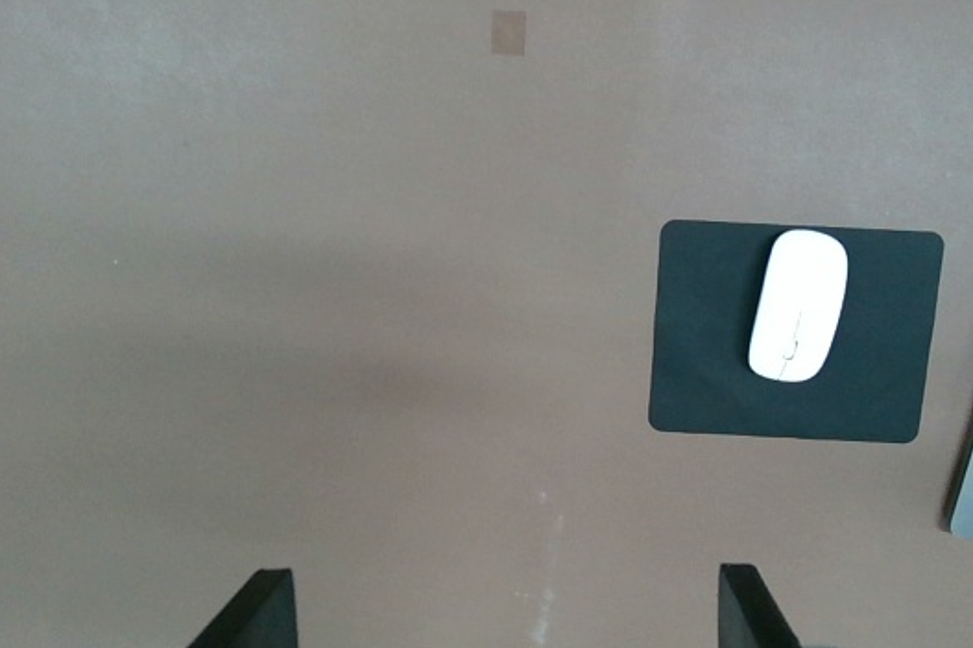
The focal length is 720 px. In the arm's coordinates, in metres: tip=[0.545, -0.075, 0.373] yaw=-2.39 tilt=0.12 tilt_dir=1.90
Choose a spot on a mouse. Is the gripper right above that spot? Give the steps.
Mouse: at (800, 307)
Spot straight below the gripper: (566, 292)
Offset right in the image ≈ 0.170 m
Offset up in the image ≈ -0.011 m
Image right, in the arm's axes = (cos(yaw), sin(yaw)) = (cos(-2.39), sin(-2.39)) = (-0.731, -0.683)
Image up, in the arm's axes = (-sin(yaw), cos(yaw)) = (0.683, -0.731)
Move = offset right * image right + offset up * image up = 0.170 * (-0.731, -0.683) + (-0.011) * (0.683, -0.731) = (-0.132, -0.108) m
Target = tip + move = (0.545, -0.075) + (-0.132, -0.108) = (0.413, -0.183) m
Distance to move = sqrt((-0.132)^2 + (-0.108)^2) = 0.171 m
Lined up (within 0.02 m)? 0.171 >= 0.02, so no
